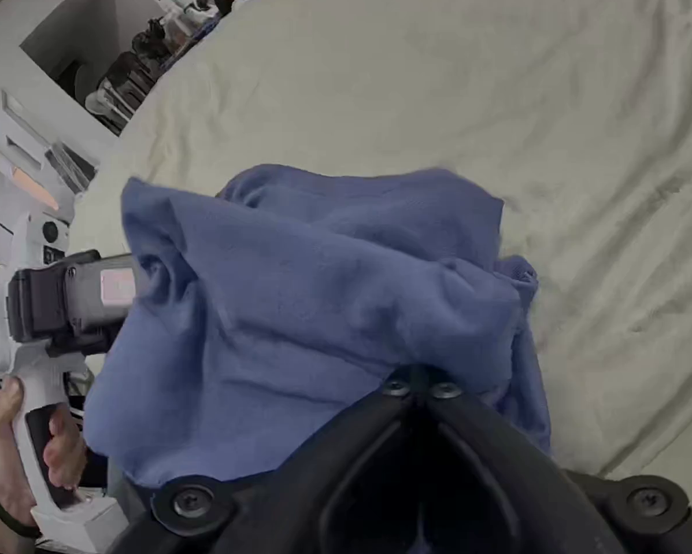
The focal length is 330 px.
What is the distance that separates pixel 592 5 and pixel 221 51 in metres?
0.695

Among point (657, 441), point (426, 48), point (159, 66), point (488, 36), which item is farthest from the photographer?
point (159, 66)

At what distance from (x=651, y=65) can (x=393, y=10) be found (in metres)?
0.242

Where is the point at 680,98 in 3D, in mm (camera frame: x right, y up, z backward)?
(151, 78, -78)

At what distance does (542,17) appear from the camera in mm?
139

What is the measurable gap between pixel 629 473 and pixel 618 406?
0.026 metres

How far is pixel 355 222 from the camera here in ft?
0.360

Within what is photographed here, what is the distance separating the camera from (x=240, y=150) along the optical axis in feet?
0.925

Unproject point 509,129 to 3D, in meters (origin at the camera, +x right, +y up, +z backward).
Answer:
(0.077, 0.071, -0.134)

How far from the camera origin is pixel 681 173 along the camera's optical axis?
77 millimetres

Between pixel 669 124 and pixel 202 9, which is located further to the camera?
pixel 202 9

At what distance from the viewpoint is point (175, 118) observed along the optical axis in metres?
0.493

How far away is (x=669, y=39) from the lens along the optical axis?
0.081 m

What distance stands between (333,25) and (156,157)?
0.348 meters

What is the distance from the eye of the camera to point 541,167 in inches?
4.66

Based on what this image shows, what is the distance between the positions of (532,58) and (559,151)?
0.240 feet

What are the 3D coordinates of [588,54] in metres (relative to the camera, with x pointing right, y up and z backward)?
(0.127, 0.120, -0.114)

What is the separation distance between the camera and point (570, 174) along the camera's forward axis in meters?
0.109

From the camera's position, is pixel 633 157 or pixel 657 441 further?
pixel 633 157

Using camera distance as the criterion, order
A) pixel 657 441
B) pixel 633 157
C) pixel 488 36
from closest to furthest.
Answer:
pixel 657 441 < pixel 633 157 < pixel 488 36

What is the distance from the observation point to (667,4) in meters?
0.081

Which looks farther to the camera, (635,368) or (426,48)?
(426,48)

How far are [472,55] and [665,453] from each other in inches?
9.07
